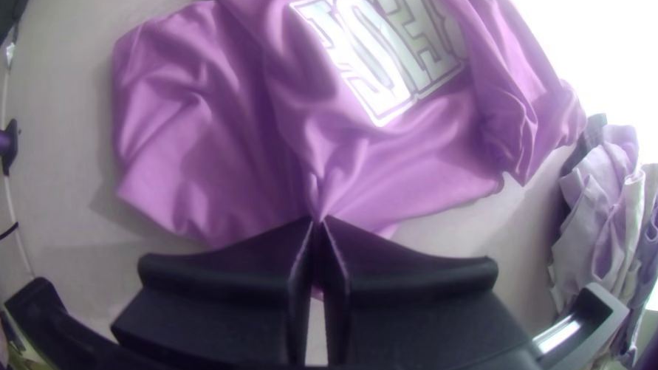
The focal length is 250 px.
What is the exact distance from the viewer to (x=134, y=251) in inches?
5.03

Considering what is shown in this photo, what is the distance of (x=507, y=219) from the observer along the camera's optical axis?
6.68 inches

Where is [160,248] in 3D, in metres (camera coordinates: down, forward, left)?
(0.043, 0.131, 0.104)

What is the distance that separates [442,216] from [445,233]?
1.3 cm

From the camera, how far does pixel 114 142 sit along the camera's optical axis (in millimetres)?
125

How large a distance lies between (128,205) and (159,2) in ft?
0.515

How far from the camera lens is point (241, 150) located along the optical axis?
4.98 inches

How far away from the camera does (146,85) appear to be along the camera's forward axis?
114 mm

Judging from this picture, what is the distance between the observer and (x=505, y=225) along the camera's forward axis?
0.169 metres

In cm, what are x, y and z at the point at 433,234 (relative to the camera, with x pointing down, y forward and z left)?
(3.4, 15.8, -6.9)

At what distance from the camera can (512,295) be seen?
0.568 feet

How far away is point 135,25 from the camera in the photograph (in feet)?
0.405

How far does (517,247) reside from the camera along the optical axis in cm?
17.2

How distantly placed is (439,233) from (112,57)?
274 millimetres

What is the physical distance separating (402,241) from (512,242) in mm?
112

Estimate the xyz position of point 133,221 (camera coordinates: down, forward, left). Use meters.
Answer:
(0.028, 0.128, 0.126)
